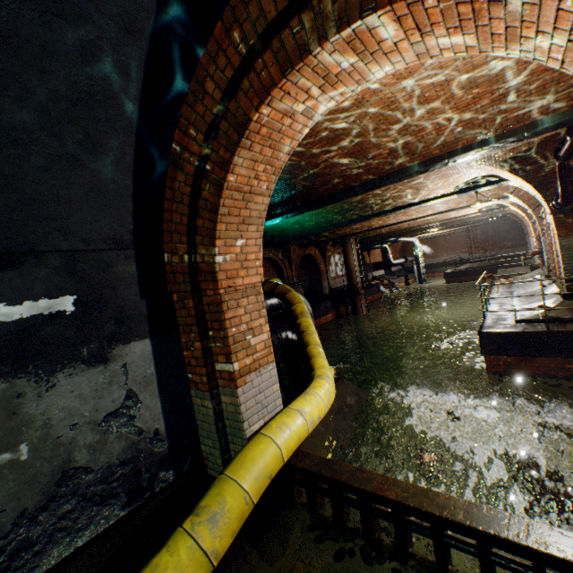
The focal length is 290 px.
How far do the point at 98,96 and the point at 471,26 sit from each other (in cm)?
262

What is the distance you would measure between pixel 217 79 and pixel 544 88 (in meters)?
5.04

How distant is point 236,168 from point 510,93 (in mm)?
4643

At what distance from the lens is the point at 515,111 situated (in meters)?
4.79

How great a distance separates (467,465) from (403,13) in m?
4.74

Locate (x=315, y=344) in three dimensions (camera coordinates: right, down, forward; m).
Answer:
(0.57, 1.12, 5.57)

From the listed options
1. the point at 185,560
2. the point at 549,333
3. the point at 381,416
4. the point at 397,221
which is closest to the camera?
the point at 185,560

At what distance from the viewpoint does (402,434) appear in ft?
14.9

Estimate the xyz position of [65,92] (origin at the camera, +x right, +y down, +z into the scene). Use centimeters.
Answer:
(-161, -141, 208)

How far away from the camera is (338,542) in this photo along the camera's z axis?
2.58 m

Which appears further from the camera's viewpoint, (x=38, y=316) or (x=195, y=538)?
(x=38, y=316)

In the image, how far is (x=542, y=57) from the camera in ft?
5.78

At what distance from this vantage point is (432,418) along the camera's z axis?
13.3 m

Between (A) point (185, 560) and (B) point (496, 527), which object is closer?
(B) point (496, 527)

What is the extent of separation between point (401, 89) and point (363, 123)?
0.83 meters

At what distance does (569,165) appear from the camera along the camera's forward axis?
7645mm

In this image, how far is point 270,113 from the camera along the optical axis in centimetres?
245

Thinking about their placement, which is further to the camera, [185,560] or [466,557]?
[466,557]

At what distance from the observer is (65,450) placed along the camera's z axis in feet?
8.00

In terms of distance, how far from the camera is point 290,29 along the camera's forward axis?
2.06 meters

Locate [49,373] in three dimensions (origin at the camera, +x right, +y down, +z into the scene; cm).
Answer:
(-199, 73, 240)

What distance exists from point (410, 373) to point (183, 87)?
20505mm

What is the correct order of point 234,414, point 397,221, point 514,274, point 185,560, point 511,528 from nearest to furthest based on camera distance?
point 511,528 → point 185,560 → point 234,414 → point 397,221 → point 514,274
